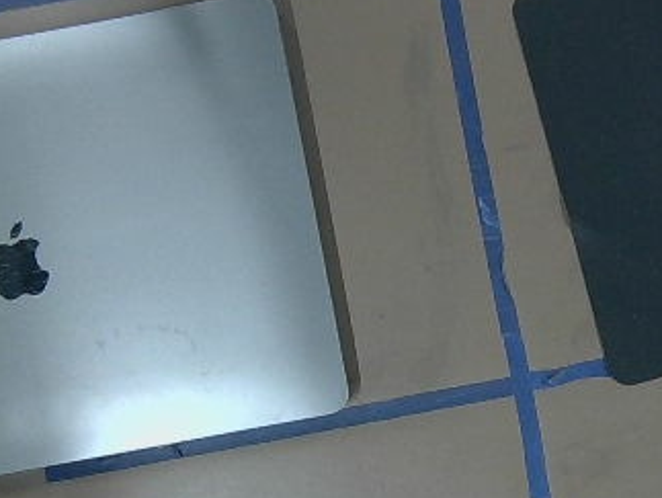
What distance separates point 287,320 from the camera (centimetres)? about 48.7 centimetres
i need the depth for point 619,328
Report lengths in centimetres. about 47.3 centimetres
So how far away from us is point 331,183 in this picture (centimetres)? about 49.4 centimetres
